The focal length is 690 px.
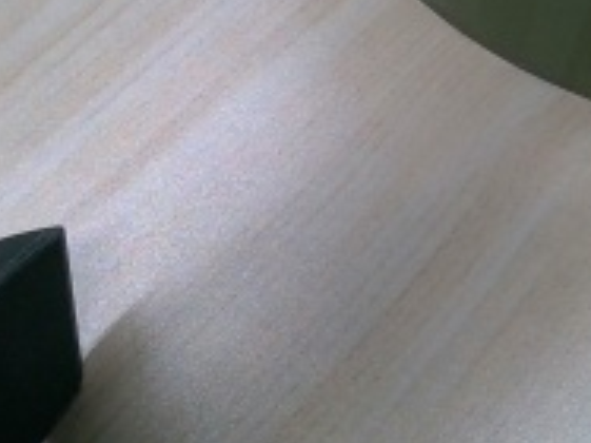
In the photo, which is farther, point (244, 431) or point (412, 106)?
point (412, 106)

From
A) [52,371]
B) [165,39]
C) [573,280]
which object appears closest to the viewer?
[52,371]

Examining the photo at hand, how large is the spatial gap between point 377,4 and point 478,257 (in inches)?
2.07

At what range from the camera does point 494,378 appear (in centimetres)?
9.6

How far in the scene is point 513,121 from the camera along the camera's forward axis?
11.4 cm

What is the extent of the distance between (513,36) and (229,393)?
7.4 centimetres

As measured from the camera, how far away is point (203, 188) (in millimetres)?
112

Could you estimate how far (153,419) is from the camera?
0.097 m

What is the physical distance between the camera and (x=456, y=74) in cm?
11.8

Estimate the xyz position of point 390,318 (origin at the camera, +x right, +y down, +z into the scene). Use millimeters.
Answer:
(14, 14, 101)

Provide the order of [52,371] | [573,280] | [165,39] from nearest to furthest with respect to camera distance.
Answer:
[52,371] → [573,280] → [165,39]

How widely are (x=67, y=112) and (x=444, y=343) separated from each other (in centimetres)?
7.4

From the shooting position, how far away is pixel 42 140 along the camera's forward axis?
4.64 inches

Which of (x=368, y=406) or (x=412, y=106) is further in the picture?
(x=412, y=106)

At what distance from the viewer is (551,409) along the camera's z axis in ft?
0.307

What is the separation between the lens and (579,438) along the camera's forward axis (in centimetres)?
9.2

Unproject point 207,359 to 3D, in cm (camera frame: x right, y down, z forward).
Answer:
(-1.2, 2.0, 10.0)

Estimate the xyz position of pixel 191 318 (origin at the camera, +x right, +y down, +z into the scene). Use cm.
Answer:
(-1.5, 1.4, 10.3)

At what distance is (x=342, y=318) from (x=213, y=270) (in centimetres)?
2.1

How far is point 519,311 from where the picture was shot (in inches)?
3.93

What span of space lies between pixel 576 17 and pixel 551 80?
16 millimetres

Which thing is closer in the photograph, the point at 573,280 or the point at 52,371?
the point at 52,371

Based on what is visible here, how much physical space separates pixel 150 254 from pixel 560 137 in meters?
0.069
